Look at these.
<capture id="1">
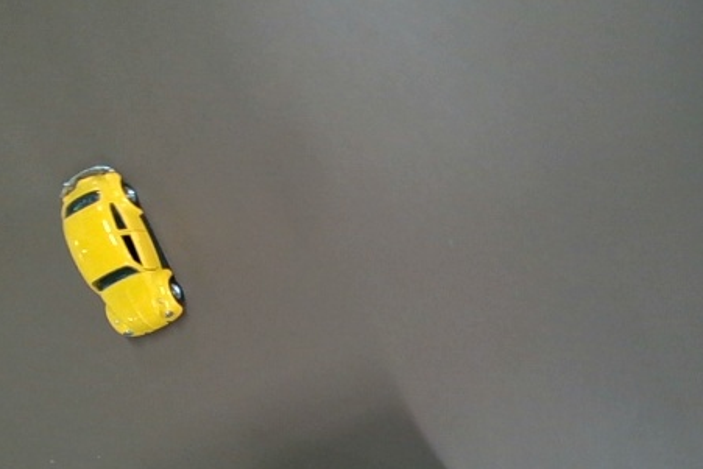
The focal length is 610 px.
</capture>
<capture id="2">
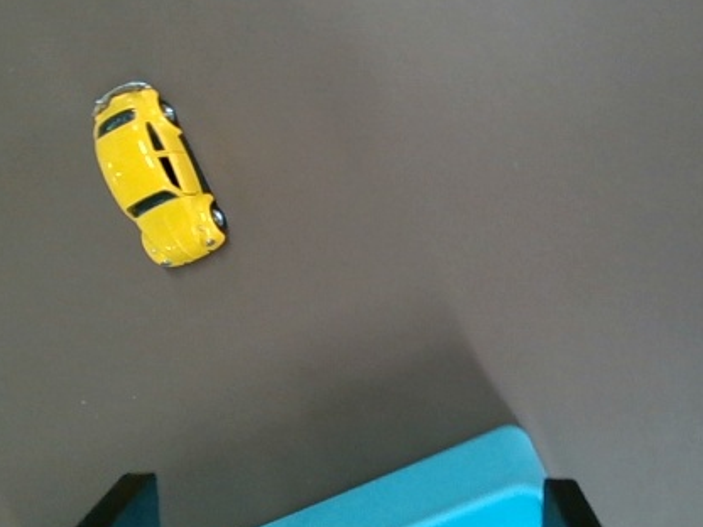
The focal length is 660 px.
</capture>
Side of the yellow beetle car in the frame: left.
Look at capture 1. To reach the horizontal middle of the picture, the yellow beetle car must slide right.
